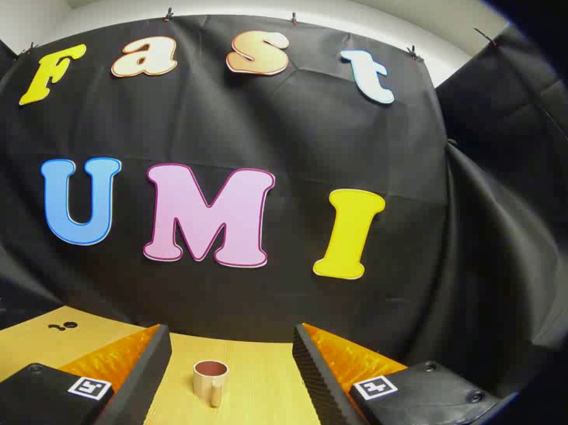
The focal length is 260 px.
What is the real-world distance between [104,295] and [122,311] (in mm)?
86

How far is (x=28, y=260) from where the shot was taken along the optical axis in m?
0.484

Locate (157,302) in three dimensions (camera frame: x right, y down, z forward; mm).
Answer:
(-380, 321, 657)

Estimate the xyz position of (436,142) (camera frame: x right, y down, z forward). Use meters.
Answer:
(0.537, -0.265, 0.714)

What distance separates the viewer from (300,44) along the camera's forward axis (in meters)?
0.601

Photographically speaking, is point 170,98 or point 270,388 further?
point 170,98

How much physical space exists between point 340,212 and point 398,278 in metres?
0.345

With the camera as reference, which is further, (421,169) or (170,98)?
(421,169)

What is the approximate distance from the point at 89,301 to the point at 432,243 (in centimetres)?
120.1

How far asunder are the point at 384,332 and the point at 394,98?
910 millimetres

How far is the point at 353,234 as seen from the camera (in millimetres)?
706

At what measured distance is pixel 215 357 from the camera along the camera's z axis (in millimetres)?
580

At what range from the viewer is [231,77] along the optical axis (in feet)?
1.933

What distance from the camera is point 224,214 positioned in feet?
2.109

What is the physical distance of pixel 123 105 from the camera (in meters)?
0.547

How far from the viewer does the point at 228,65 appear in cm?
57.9

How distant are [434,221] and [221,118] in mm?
759

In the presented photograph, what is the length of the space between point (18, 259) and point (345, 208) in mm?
1088

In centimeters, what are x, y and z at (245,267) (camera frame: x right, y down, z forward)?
(-10.5, 17.7, 67.8)

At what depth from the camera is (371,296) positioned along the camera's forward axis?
75.1 centimetres

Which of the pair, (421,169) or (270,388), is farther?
(421,169)
